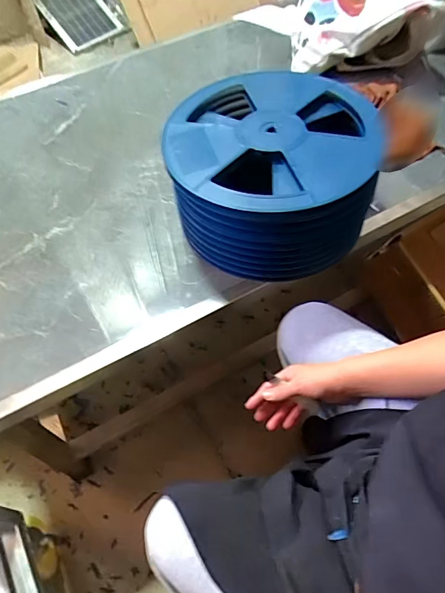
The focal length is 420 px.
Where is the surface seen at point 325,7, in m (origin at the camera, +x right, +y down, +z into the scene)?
(0.220, -0.617, 0.903)

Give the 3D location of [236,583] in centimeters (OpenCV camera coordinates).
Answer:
(1.5, 31.4, 46.4)

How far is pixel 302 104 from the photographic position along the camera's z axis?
25.08 inches

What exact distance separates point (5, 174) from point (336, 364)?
731 mm

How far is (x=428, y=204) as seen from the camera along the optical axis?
2.435ft

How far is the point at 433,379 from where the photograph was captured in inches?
20.21

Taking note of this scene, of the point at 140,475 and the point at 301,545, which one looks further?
the point at 140,475

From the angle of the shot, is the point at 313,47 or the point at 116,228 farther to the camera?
the point at 313,47

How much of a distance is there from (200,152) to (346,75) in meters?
0.522

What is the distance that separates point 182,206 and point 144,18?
1.437 m

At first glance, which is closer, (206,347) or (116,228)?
(116,228)

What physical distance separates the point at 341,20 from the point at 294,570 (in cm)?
96.6

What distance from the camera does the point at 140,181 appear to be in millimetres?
809

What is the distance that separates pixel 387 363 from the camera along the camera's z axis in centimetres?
54.6

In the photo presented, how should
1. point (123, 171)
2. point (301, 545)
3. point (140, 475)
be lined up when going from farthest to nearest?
point (140, 475), point (123, 171), point (301, 545)

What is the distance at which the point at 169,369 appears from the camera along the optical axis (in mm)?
1072

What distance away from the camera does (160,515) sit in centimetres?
53.0

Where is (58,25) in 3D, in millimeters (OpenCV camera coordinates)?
(-675, -1116, 1745)

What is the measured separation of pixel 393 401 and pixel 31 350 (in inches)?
20.39

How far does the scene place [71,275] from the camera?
0.697 meters

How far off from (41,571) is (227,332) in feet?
2.075

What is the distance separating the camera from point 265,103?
63.2cm

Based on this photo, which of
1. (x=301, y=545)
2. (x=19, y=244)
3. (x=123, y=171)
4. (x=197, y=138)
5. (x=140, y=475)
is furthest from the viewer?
(x=140, y=475)
